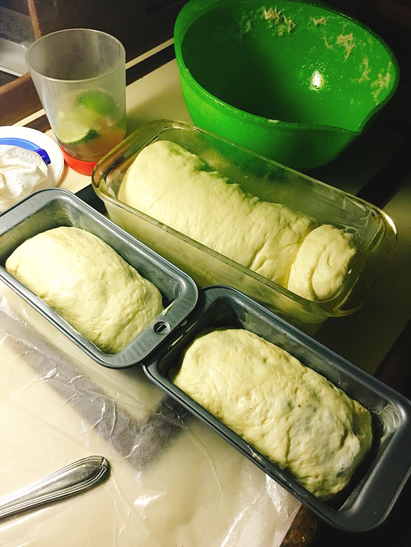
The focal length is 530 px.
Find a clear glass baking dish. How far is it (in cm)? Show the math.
Position in the image: (265, 190)
Opposite edges: (98, 163), (381, 273)
Size in the image = √((381 - 98)² + (273 - 163)²) = 304 px
True size ≈ 26.2 cm
Depth = focal length · true size / size in the image = 530 · 26.2 / 304 = 45.7 cm
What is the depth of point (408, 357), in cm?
44.5
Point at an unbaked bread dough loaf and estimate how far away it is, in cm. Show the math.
Position in the image: (277, 407)
Opposite edges: (190, 344), (358, 464)
Size in the image = √((358 - 190)² + (464 - 344)²) = 206 px
True size ≈ 14.5 cm
Depth = focal length · true size / size in the image = 530 · 14.5 / 206 = 37.3 cm
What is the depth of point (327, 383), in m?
0.381
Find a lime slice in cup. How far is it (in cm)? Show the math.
Position in the image: (74, 130)
Opposite edges: (55, 122), (97, 138)
Size in the image = √((97 - 55)² + (138 - 122)²) = 45 px
True size ≈ 4.3 cm
Depth = focal length · true size / size in the image = 530 · 4.3 / 45 = 50.6 cm
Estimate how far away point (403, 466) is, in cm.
34.3
